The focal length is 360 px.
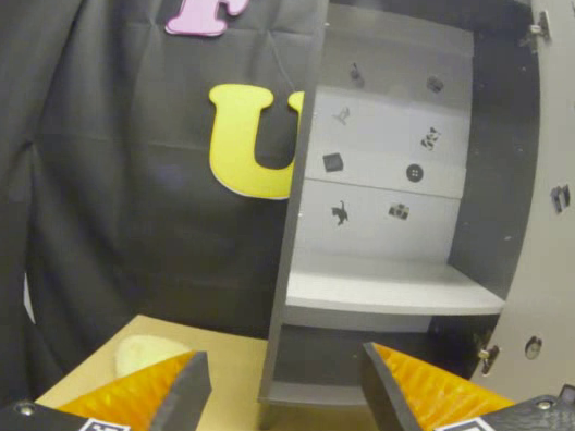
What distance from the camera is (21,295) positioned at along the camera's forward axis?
2.682ft

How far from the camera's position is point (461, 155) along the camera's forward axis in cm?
75.1

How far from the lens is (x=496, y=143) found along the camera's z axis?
0.609m

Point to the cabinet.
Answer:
(391, 221)

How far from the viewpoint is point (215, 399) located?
0.677 meters

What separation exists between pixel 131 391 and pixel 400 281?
23.39 inches

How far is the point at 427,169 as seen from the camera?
76.3 cm

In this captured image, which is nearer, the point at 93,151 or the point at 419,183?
the point at 419,183

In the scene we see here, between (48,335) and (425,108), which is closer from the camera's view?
(425,108)

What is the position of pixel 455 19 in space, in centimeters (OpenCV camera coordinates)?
(40.3, -51.4, 62.5)

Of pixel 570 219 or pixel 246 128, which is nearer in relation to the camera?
pixel 570 219

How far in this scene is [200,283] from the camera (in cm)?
97.4

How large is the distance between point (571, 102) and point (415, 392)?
50.5 cm

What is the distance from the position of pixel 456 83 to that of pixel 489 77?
11.0cm

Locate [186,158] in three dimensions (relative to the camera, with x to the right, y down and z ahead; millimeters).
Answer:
(-284, -179, 936)

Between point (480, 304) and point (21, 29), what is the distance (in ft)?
4.464

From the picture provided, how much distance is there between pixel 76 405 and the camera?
0.086 metres

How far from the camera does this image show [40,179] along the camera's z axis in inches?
34.96
